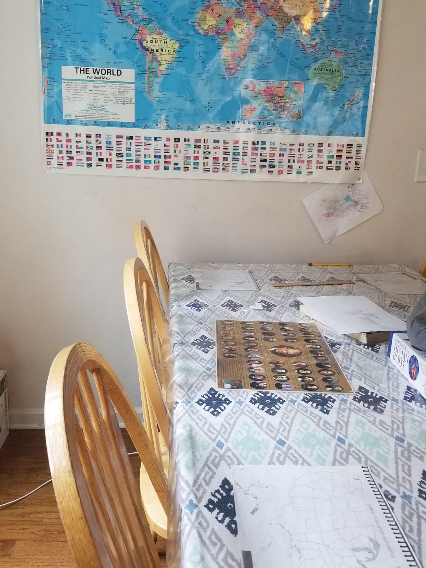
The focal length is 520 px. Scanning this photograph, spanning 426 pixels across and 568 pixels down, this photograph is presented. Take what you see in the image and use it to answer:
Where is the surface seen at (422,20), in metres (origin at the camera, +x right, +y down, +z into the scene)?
(0.77, -0.96, 1.91)

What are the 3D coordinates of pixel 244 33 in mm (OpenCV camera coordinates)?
(113, -894, 1870)

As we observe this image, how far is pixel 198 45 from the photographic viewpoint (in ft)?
6.12

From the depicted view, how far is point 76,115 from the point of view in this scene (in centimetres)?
188

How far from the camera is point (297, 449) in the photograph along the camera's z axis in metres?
0.79

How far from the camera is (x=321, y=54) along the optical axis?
191cm

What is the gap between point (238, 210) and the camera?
203cm

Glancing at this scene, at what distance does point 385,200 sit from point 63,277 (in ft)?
4.26

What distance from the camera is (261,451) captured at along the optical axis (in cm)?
78

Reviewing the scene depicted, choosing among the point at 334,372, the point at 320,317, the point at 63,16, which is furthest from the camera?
the point at 63,16

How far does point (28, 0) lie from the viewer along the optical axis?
1.80m

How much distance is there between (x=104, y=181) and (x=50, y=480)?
42.5 inches

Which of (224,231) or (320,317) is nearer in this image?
(320,317)

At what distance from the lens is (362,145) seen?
200 centimetres

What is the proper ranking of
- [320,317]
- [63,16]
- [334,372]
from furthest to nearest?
[63,16] → [320,317] → [334,372]

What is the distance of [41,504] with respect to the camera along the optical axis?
1.71 metres

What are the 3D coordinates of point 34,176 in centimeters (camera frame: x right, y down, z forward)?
(-66, -40, 193)

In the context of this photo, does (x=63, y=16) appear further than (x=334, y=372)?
Yes

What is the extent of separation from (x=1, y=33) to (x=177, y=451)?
5.46 ft

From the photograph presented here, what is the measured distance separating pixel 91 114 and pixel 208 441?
4.74ft

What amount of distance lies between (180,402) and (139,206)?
1209 mm

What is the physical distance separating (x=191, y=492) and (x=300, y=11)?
1.76 metres

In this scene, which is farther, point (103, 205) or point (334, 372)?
point (103, 205)
